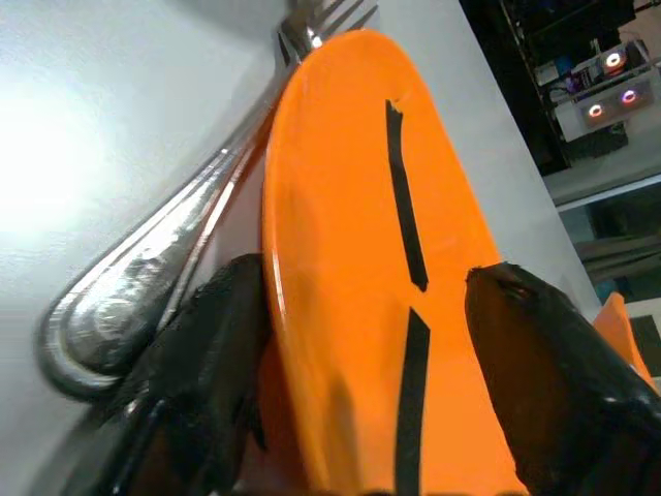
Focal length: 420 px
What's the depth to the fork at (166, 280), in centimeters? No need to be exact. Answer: ~9 centimeters
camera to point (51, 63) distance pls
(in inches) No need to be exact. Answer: ~4 inches
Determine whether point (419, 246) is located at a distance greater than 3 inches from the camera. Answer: yes
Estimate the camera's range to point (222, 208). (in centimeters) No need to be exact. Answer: ~11 centimeters
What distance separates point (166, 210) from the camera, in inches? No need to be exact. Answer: ~4 inches
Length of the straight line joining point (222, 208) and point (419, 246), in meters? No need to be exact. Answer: ~0.11 meters
